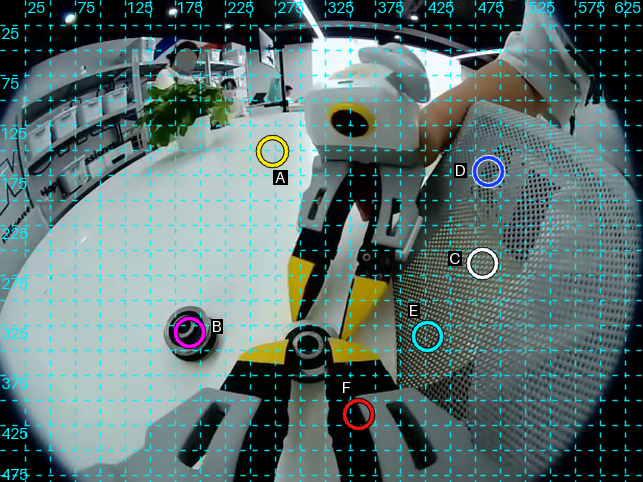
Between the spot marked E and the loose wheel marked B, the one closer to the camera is the loose wheel marked B.
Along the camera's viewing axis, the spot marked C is 0.125 metres out.
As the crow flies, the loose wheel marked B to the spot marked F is 0.124 metres.
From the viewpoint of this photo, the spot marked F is 0.049 metres away.
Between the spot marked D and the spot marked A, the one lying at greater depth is the spot marked A.
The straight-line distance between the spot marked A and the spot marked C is 0.528 metres.
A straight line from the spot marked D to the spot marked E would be 0.149 metres long.
